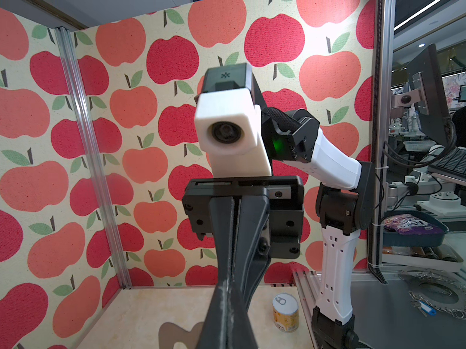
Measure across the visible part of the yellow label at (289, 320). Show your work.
Physical span ≈ 7.0 cm
Opposite edges: (274, 319), (298, 321)
Span in the image = √((298 - 274)² + (321 - 319)²) = 24 px
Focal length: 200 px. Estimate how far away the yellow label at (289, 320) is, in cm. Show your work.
Depth = focal length × physical span / span in the image = 200 × 7.0 / 24 = 58.3 cm
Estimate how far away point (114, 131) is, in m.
0.79
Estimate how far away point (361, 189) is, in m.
0.38
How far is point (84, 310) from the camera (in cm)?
71.3
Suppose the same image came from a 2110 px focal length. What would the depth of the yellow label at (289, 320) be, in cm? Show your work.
Depth = focal length × physical span / span in the image = 2110 × 7.0 / 24 = 615.4 cm
